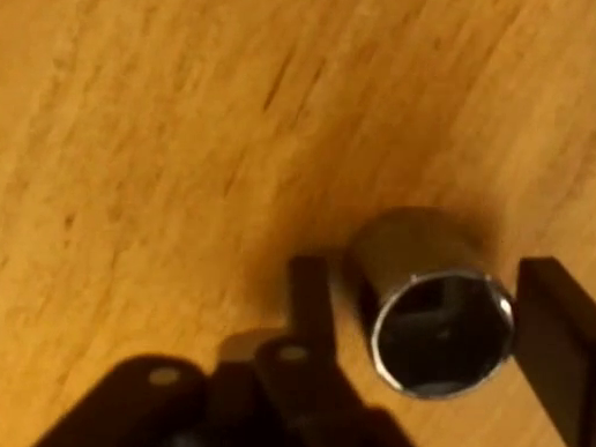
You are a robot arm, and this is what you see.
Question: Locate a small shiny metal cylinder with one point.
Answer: 433,308

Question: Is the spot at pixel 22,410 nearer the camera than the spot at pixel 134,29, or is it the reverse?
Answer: the spot at pixel 134,29

